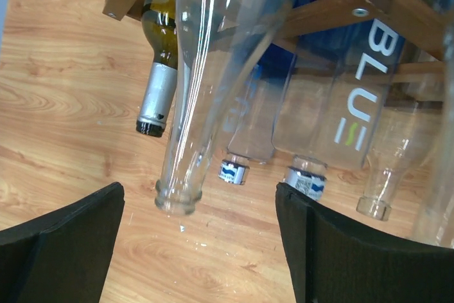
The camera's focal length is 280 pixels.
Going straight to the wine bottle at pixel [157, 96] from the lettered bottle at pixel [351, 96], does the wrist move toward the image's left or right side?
left

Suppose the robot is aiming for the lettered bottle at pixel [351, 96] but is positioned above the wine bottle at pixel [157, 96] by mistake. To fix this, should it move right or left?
right

